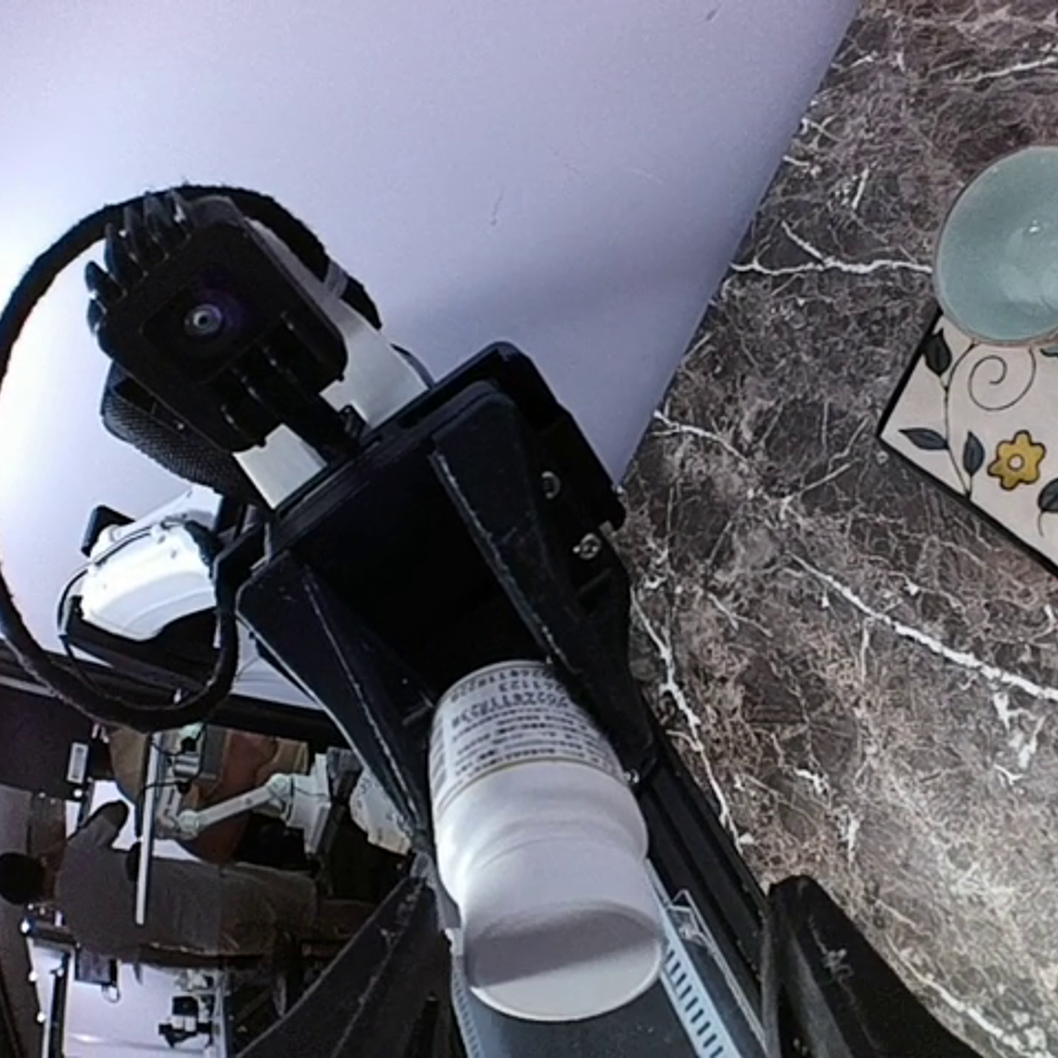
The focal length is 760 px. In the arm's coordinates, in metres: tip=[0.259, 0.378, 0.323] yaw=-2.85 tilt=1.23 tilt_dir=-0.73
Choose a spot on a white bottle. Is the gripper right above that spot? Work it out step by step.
White bottle: at (538, 821)
Going straight down, the gripper lands at: (605, 913)
Offset right in the image ≈ -0.005 m
Offset up in the image ≈ 0.013 m
Image right, in the arm's axes = (cos(yaw), sin(yaw)) = (cos(-2.85), sin(-2.85)) = (-0.958, -0.287)
Image up, in the arm's axes = (-sin(yaw), cos(yaw)) = (0.287, -0.958)
Move = offset right × image right + offset up × image up = -0.005 × (-0.958, -0.287) + 0.013 × (0.287, -0.958) = (0.009, -0.011) m
New position = tip + move = (0.259, 0.378) + (0.009, -0.011) = (0.268, 0.367) m
Distance to move = √(0.009² + (-0.011)²) = 0.014 m
Lined up (within 0.02 m)? 0.014 < 0.02, so yes
